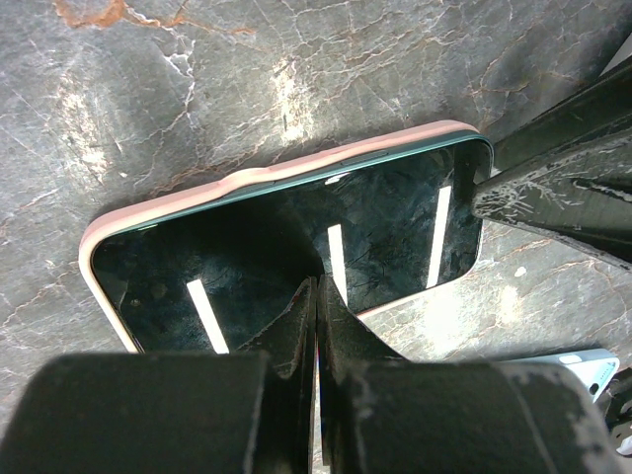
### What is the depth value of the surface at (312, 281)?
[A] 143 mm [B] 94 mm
[A]

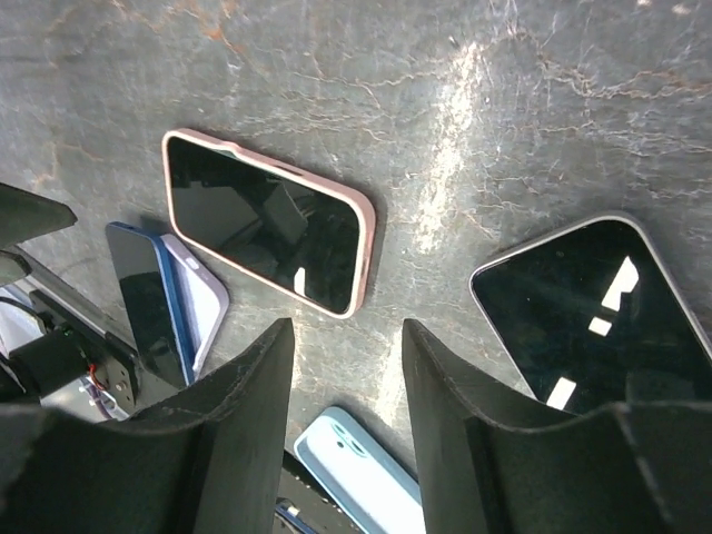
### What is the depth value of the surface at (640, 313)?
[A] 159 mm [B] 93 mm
[A]

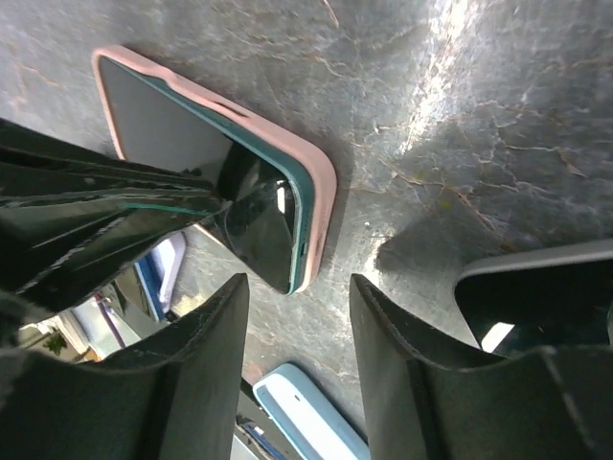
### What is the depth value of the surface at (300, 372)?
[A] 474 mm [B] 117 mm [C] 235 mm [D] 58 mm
[C]

